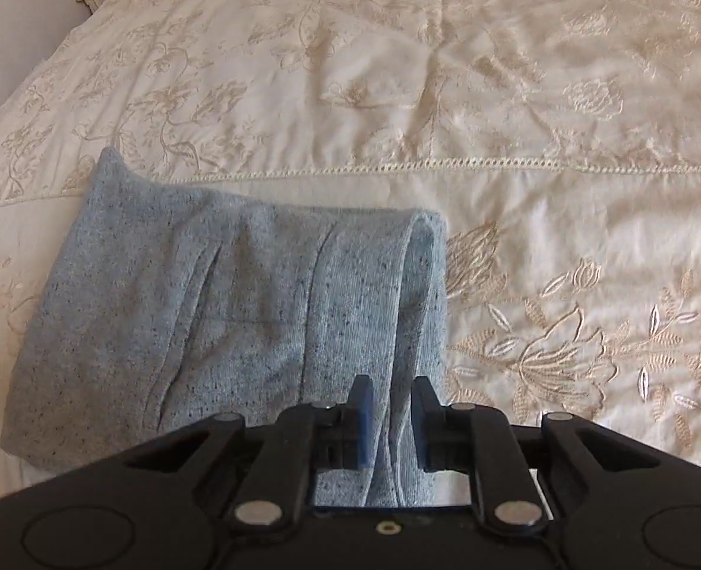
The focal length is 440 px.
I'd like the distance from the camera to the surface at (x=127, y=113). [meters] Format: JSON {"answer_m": 0.443}
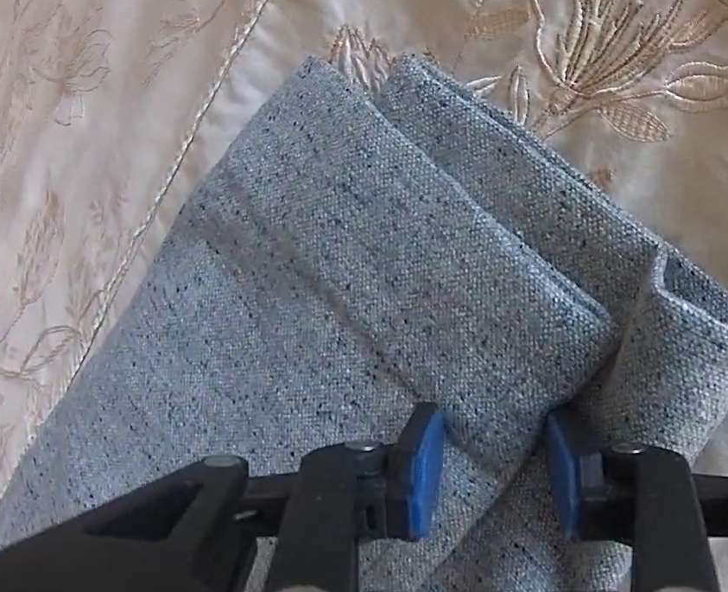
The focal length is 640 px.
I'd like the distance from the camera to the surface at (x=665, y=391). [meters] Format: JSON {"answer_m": 0.106}
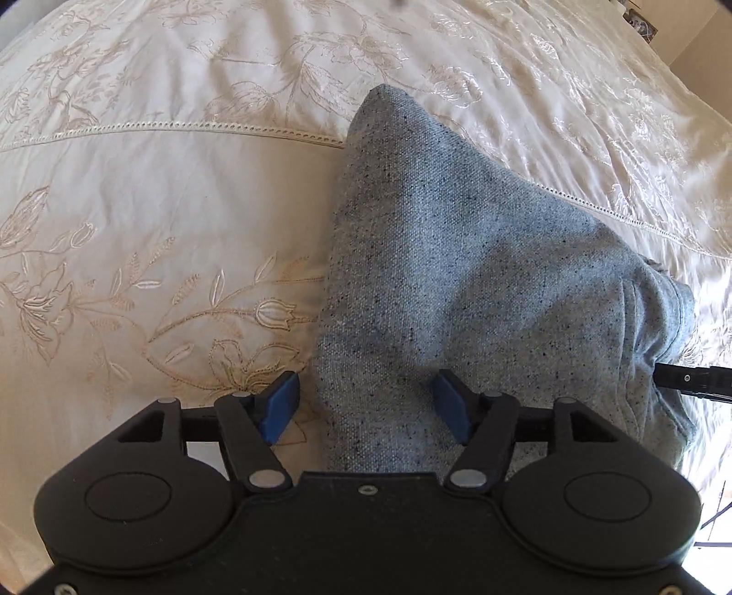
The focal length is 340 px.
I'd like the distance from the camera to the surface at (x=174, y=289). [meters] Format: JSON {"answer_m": 0.153}
